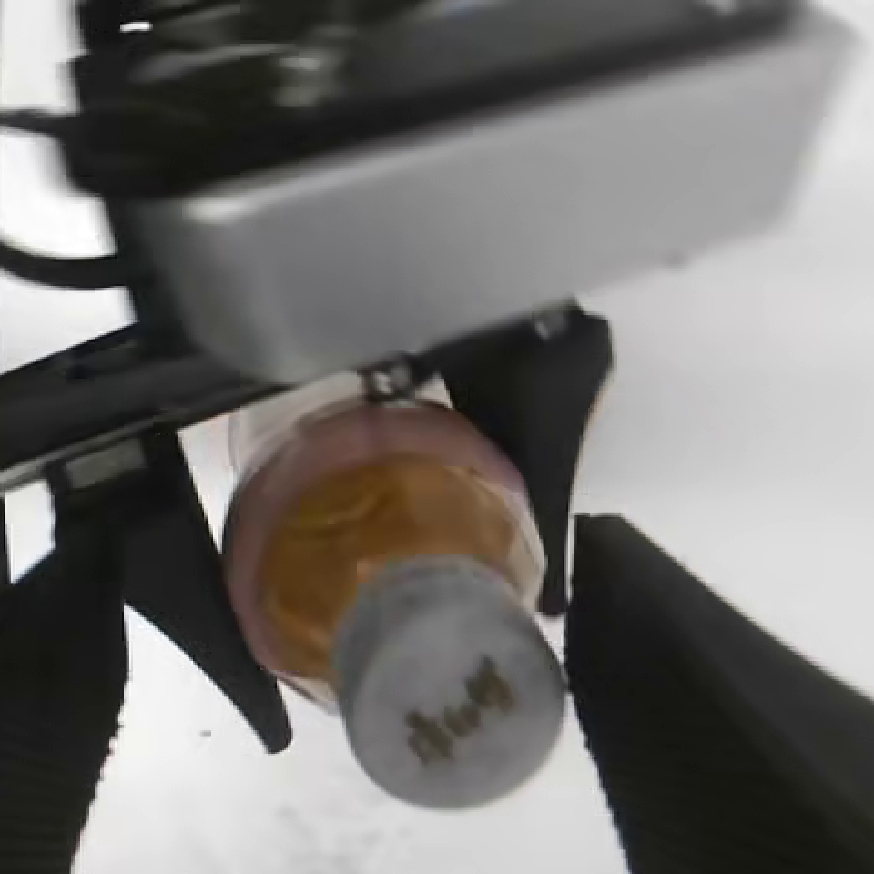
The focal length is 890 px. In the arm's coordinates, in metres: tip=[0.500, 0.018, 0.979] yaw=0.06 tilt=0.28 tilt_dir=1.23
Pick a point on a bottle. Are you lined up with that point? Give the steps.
Bottle: pixel (357, 528)
Spot straight below the gripper: (352, 591)
Error right in the picture: about 0.003 m
Error up in the picture: about 0.002 m
Picture right, in the arm's axes = (cos(yaw), sin(yaw)) = (cos(0.06), sin(0.06)) = (0.998, 0.060)
Picture up, in the arm's axes = (-sin(yaw), cos(yaw)) = (-0.060, 0.998)
Move = error right * picture right + error up * picture up = 0.003 * (0.998, 0.060) + 0.002 * (-0.060, 0.998) = (0.003, 0.002) m
Target = tip + move = (0.500, 0.018) + (0.003, 0.002) = (0.503, 0.020) m
Distance to move = sqrt(0.003^2 + 0.002^2) = 0.004 m
Lined up (within 0.02 m)? 0.004 < 0.02, so yes
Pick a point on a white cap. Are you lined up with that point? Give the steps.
White cap: pixel (448, 701)
Spot straight below the gripper: (352, 591)
Error right in the picture: about 0.010 m
Error up in the picture: about -0.008 m
Picture right, in the arm's axes = (cos(yaw), sin(yaw)) = (cos(0.06), sin(0.06)) = (0.998, 0.060)
Picture up, in the arm's axes = (-sin(yaw), cos(yaw)) = (-0.060, 0.998)
Move = error right * picture right + error up * picture up = 0.010 * (0.998, 0.060) + (-0.008) * (-0.060, 0.998) = (0.010, -0.007) m
Target = tip + move = (0.500, 0.018) + (0.010, -0.007) = (0.510, 0.011) m
Distance to move = sqrt(0.010^2 + (-0.007)^2) = 0.012 m
Lined up (within 0.02 m)? 0.012 < 0.02, so yes
